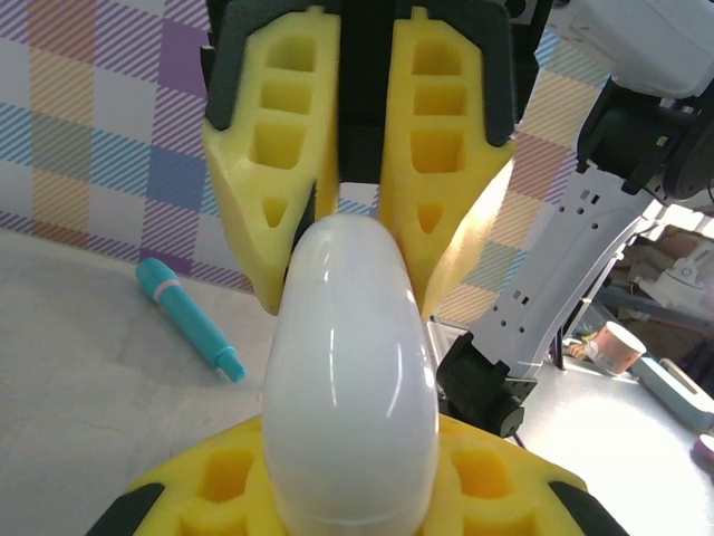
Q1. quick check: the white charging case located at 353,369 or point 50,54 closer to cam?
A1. The white charging case located at 353,369

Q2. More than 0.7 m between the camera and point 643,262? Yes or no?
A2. Yes

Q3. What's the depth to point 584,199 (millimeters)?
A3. Roughly 378 mm

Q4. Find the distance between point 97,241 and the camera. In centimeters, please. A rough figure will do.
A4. Roughly 73 cm

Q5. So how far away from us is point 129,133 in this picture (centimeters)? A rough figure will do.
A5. Roughly 66 cm

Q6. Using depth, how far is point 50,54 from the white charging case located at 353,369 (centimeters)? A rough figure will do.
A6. Roughly 77 cm

